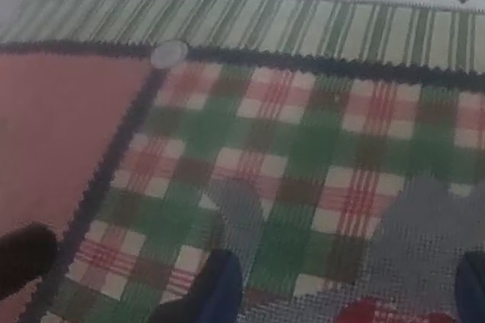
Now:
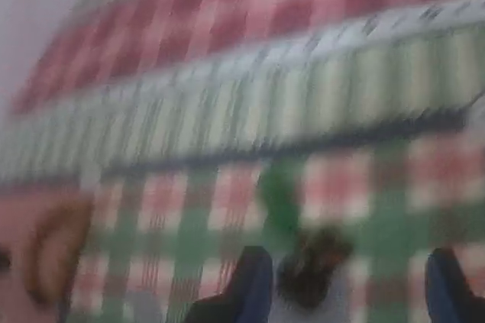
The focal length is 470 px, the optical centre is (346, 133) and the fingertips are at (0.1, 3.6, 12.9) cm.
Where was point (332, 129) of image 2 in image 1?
out of view
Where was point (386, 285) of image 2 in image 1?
out of view
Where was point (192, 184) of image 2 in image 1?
[320, 86]
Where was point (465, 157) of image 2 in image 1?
out of view
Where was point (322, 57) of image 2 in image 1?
[473, 13]
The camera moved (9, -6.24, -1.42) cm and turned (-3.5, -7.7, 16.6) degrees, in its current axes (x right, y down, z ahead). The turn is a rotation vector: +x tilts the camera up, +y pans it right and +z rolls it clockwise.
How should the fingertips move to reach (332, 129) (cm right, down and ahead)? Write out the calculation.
In image 1: out of view, so can't triangulate
Depth ≈ 22.0 cm
Right of the camera = (x − centre x) × depth ÷ focal length = (332 − 346) × 22.0 ÷ 470 = -0.7 cm
Down from the camera = (y − centre y) × depth ÷ focal length = (129 − 133) × 22.0 ÷ 470 = -0.2 cm
Offset = (right, down, depth) − fingertips = (-0.7, -0.2, 22.0) − (0.1, 3.6, 12.9) = (-0.8, -3.8, 9.1) cm
If I closed now, would that point be between the fingertips? no
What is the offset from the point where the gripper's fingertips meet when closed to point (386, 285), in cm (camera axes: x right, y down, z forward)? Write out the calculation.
In image 1: out of view, so can't triangulate
Depth ≈ 17.6 cm
Right of the camera ≈ 1.6 cm
Down from the camera ≈ 5.9 cm
Offset = (right, down, depth) − fingertips = (1.6, 5.9, 17.6) − (0.1, 3.6, 12.9) = (1.5, 2.3, 4.7) cm
If I closed now, would that point be between the fingertips? no
